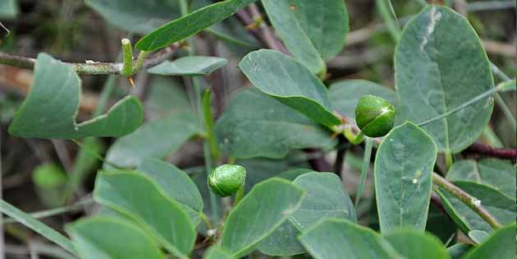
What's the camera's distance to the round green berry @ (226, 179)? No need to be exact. 24 centimeters.
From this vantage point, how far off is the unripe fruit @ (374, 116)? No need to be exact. 24 centimeters.
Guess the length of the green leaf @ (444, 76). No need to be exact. 4 centimeters.
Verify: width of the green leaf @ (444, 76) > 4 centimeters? No.
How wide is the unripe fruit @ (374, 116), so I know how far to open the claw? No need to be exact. 1 centimeter.
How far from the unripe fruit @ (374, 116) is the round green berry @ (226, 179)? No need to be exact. 4 centimeters.
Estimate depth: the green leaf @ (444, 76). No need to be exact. 27 centimeters.
